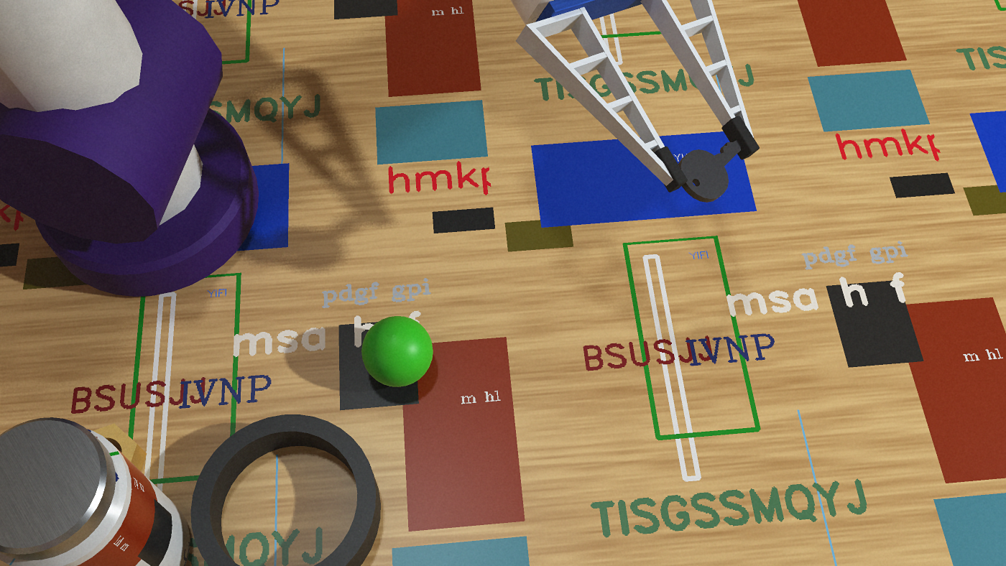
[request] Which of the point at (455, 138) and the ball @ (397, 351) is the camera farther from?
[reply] the point at (455, 138)
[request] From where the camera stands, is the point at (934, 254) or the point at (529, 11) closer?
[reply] the point at (529, 11)
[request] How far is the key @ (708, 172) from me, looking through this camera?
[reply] about 0.475 m
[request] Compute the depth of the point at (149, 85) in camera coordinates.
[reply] about 0.514 m
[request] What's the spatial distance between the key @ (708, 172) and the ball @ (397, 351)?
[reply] about 0.191 m
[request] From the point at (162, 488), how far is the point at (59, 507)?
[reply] about 0.134 m
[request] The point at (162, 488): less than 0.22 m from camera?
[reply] no
